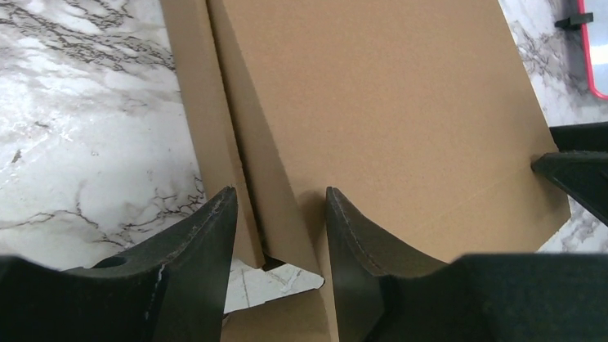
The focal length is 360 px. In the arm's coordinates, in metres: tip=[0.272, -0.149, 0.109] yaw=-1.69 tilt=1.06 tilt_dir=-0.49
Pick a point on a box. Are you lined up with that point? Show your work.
Box: at (382, 102)
Spot straight below the gripper: (275, 194)
Error right in the image ≈ 0.062 m
Error up in the image ≈ 0.046 m
Image right, in the arm's axes = (cos(yaw), sin(yaw)) = (cos(-1.69), sin(-1.69)) = (-0.119, -0.993)
Image up, in the arm's axes = (-sin(yaw), cos(yaw)) = (0.993, -0.119)
Move = error right · image right + error up · image up = 0.062 · (-0.119, -0.993) + 0.046 · (0.993, -0.119) = (0.038, -0.067) m
Goal = tip + move = (0.272, -0.149) + (0.038, -0.067) = (0.310, -0.216) m
Length of the move = √(0.038² + (-0.067)²) = 0.077 m
Lined up (within 0.02 m)? 0.077 ≥ 0.02, so no
